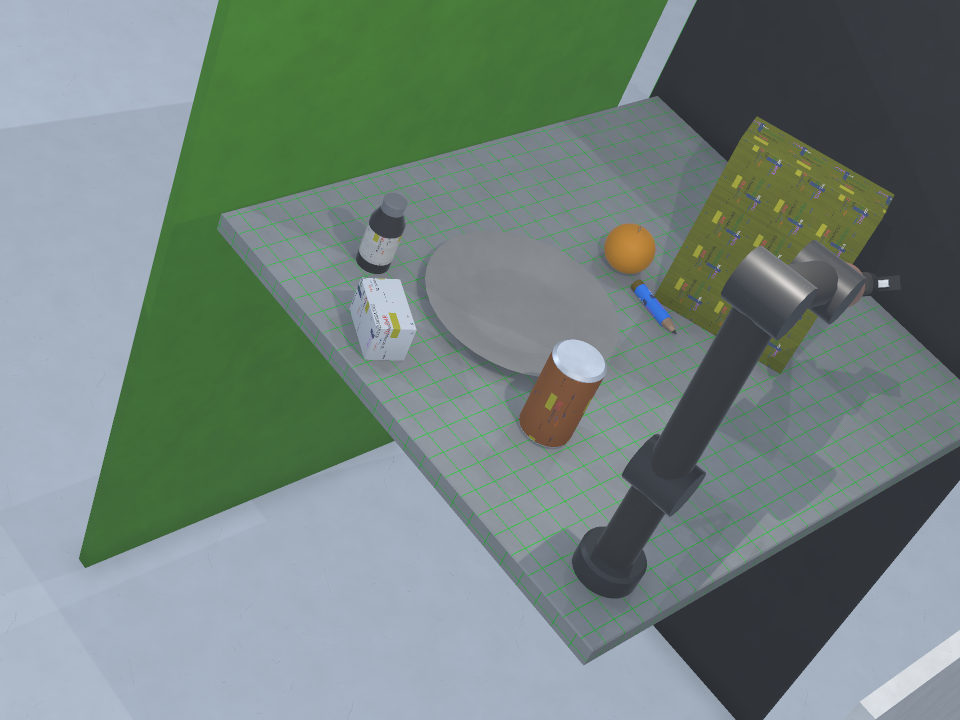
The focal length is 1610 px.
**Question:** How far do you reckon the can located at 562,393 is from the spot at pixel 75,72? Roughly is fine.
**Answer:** That's roughly 6 feet.

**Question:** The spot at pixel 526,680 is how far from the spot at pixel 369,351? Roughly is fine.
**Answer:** approx 3 feet

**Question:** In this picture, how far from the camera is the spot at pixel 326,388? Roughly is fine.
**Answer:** The camera is 9 feet from the spot at pixel 326,388.

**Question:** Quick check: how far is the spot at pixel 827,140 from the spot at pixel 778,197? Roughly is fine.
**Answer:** I'd say 1 foot.

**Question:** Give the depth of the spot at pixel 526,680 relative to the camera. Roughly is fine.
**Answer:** 9 feet from the camera.

